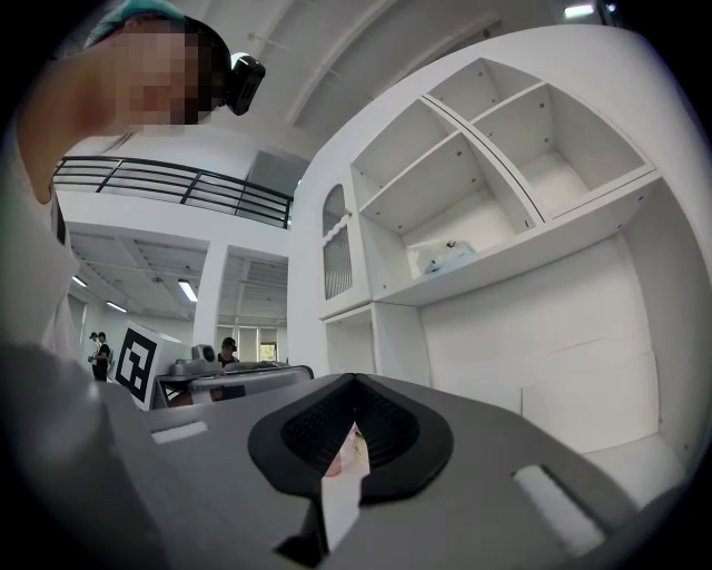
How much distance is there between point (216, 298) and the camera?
140.6 cm

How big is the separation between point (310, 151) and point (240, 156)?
4.783 ft

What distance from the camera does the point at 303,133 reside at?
271.9 centimetres

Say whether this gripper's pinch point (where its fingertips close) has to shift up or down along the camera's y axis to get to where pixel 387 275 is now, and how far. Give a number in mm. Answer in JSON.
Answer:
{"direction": "up", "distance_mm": 88}

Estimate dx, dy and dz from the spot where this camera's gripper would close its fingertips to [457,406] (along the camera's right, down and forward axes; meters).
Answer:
(0.051, -0.001, -0.049)

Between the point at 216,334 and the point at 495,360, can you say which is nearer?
the point at 495,360

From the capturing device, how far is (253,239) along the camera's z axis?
6.024 ft

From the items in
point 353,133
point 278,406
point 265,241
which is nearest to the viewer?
point 278,406

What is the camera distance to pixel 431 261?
34.4 centimetres

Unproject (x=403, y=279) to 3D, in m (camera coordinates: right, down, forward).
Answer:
(0.166, -0.023, 0.588)

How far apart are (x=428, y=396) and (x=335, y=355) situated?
0.593 m

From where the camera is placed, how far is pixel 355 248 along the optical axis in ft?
1.714

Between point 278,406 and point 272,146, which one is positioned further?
point 272,146

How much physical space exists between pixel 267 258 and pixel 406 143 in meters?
2.039

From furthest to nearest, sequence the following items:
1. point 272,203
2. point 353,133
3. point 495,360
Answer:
point 272,203, point 353,133, point 495,360

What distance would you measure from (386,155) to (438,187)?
1.090 ft

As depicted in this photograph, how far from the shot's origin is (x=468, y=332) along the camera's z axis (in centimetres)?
44.6

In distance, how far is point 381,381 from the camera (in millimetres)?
98

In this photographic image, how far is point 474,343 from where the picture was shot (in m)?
0.427

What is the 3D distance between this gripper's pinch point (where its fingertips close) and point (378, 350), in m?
0.325

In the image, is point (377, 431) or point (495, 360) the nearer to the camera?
point (377, 431)

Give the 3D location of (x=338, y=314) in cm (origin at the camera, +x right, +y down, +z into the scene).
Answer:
(-6.2, 9.6, 56.1)

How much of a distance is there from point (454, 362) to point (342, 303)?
16.13 inches

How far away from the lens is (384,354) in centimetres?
41.0

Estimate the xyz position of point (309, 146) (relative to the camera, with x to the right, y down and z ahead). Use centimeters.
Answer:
(-102.5, -304.3, 296.1)

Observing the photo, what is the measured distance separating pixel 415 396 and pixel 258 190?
3.195 metres

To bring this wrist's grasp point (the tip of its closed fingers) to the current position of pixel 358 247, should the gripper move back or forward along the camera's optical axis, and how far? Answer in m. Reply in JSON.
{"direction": "forward", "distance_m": 0.403}
